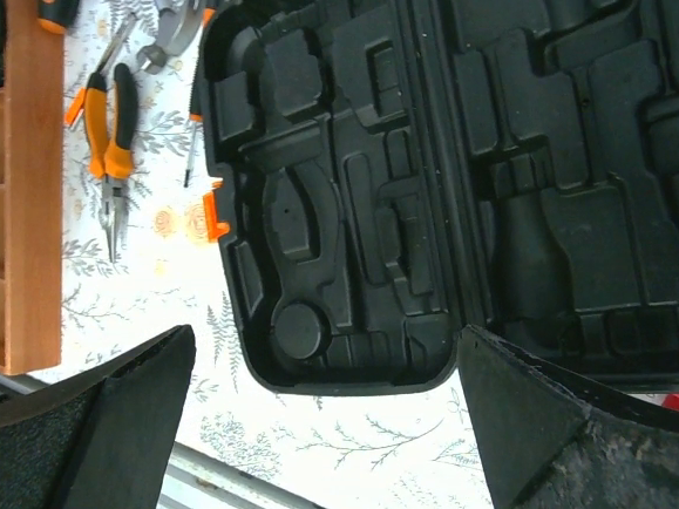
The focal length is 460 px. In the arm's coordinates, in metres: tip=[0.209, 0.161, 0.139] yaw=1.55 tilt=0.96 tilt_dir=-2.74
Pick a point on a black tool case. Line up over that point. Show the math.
Black tool case: pixel (443, 161)
Where the gripper would land: (430, 307)
Error right in the picture ≈ 0.008 m
Error up in the picture ≈ 0.074 m
Picture right, in the arm's axes = (cos(yaw), sin(yaw)) = (cos(1.55), sin(1.55)) = (0.021, 1.000)
Picture up, in the arm's axes = (-sin(yaw), cos(yaw)) = (-1.000, 0.021)
Move = error right * picture right + error up * picture up = 0.008 * (0.021, 1.000) + 0.074 * (-1.000, 0.021) = (-0.074, 0.010) m
New position = tip + move = (0.209, 0.161) + (-0.074, 0.010) = (0.135, 0.171) m
Distance to move = sqrt((-0.074)^2 + 0.010^2) = 0.075 m
Lined up to begin with (within 0.02 m)? 0.075 >= 0.02, so no
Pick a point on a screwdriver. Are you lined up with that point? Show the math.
Screwdriver: pixel (113, 49)
Where the gripper would land: (430, 307)
Error right in the picture ≈ -0.288 m
Error up in the picture ≈ 0.210 m
Picture right, in the arm's axes = (cos(yaw), sin(yaw)) = (cos(1.55), sin(1.55)) = (0.021, 1.000)
Picture up, in the arm's axes = (-sin(yaw), cos(yaw)) = (-1.000, 0.021)
Move = error right * picture right + error up * picture up = -0.288 * (0.021, 1.000) + 0.210 * (-1.000, 0.021) = (-0.216, -0.284) m
New position = tip + move = (0.209, 0.161) + (-0.216, -0.284) = (-0.007, -0.123) m
Distance to move = sqrt((-0.216)^2 + (-0.284)^2) = 0.357 m
Lined up (within 0.02 m)? 0.357 >= 0.02, so no
